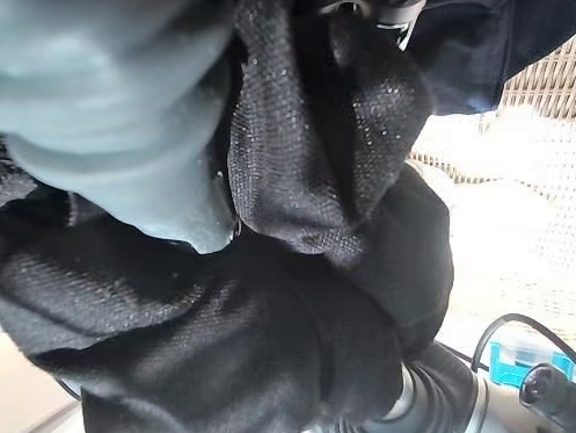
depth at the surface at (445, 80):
25 cm.
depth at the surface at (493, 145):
35 cm.
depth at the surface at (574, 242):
39 cm.
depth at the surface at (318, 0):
6 cm.
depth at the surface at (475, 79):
25 cm.
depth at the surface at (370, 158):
7 cm.
